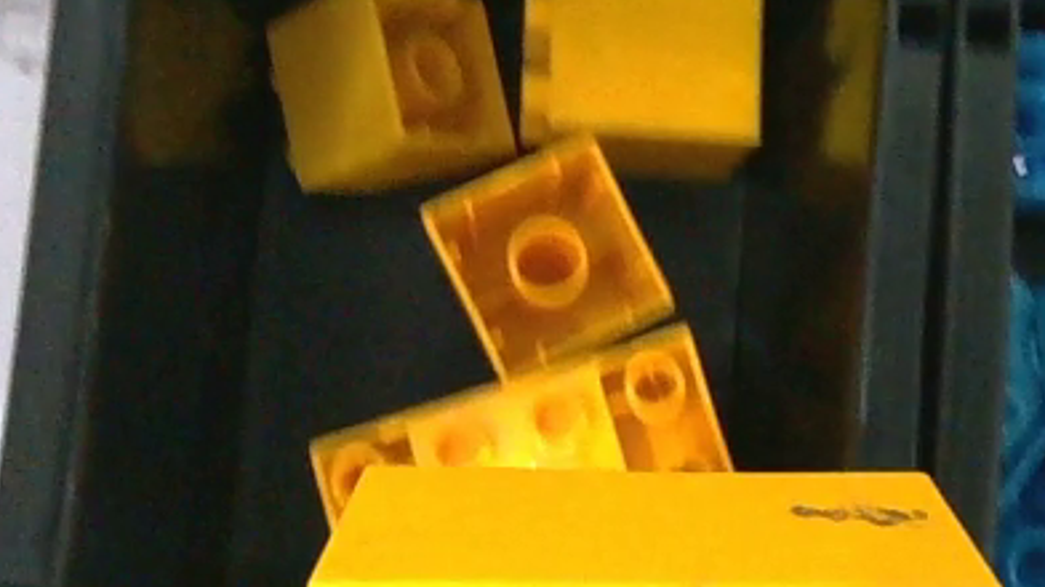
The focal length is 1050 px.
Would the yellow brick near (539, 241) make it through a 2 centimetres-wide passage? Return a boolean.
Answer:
false
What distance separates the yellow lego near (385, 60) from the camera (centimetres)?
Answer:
18.2
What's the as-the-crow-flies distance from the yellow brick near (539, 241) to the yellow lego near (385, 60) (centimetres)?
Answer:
4.3
